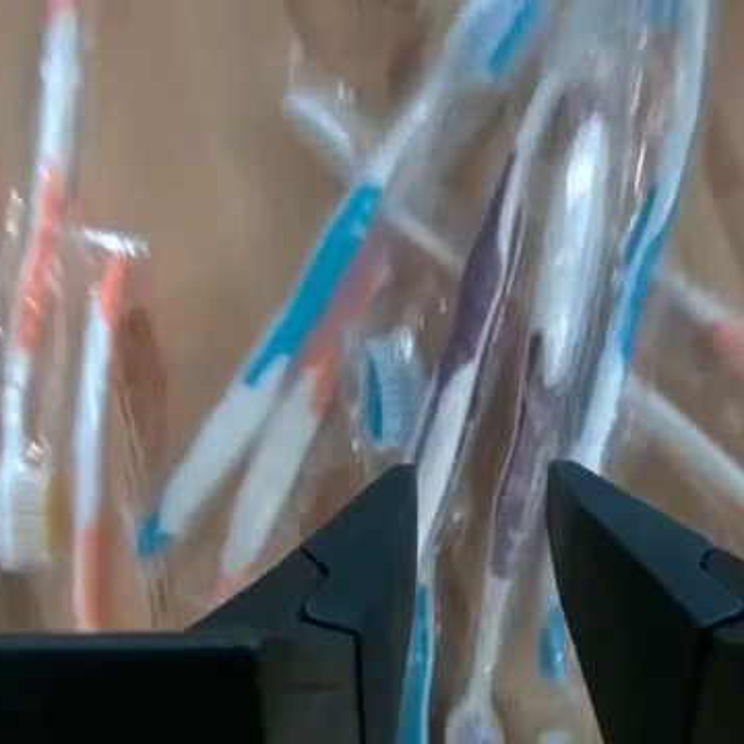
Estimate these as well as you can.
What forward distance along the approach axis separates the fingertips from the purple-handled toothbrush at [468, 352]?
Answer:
5.5 centimetres
